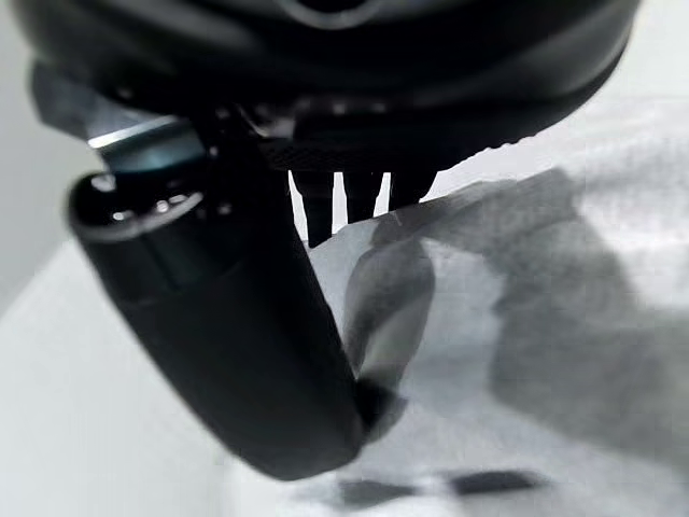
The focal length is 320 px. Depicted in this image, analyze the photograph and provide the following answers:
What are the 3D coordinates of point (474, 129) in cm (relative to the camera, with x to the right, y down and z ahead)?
(2.5, -2.7, 6.3)

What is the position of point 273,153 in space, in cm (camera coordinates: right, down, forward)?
(-1.4, -2.3, 6.4)

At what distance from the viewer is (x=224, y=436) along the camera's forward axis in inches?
2.90

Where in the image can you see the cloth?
(538, 324)

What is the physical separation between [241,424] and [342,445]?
28mm

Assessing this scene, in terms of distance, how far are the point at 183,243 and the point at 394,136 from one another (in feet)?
0.137

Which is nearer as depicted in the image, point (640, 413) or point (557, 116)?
point (557, 116)

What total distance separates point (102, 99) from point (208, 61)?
1.7 cm

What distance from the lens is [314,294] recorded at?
0.067 metres

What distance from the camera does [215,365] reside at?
0.198ft

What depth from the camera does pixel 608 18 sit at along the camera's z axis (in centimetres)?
4.8

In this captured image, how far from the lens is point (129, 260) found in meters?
0.048

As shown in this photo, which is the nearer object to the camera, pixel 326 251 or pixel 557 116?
pixel 557 116

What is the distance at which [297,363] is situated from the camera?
6.6 cm

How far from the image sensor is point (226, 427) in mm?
71

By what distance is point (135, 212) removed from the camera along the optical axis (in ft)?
0.153

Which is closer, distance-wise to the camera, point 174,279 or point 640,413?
point 174,279

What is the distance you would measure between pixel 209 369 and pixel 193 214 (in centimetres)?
3.1
